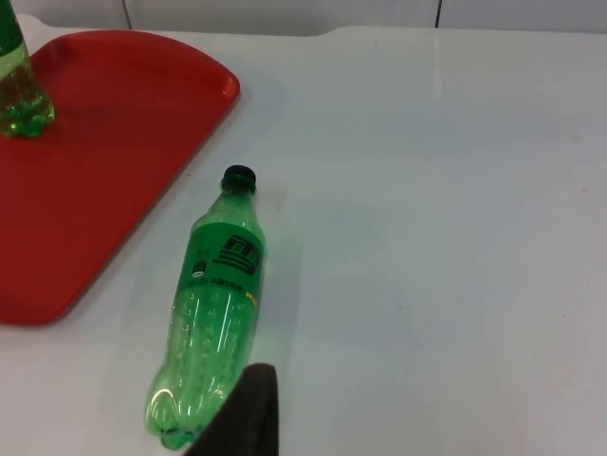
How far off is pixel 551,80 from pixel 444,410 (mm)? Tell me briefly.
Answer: Around 423 mm.
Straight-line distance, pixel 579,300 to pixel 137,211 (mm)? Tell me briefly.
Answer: Looks like 383 mm.
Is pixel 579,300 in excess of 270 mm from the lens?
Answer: Yes
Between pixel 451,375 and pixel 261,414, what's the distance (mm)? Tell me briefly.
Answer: Roughly 356 mm.
